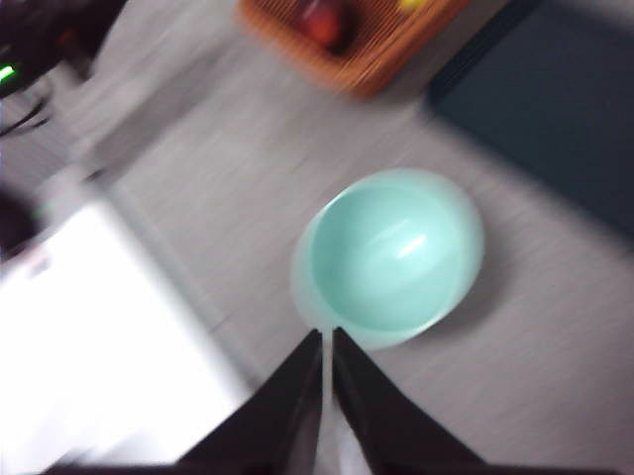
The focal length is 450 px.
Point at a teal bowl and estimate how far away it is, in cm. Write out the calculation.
Pixel: (388, 257)
Endpoints: (301, 315), (471, 202)
Apparent size = sqrt((471 - 301)^2 + (315 - 202)^2) = 204 px
Physical size ≈ 16.6 cm
Depth = focal length * physical size / apparent size = 450 * 16.6 / 204 = 36.6 cm
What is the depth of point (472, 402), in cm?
30.4
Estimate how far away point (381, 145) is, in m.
0.408
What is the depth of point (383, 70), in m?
0.406
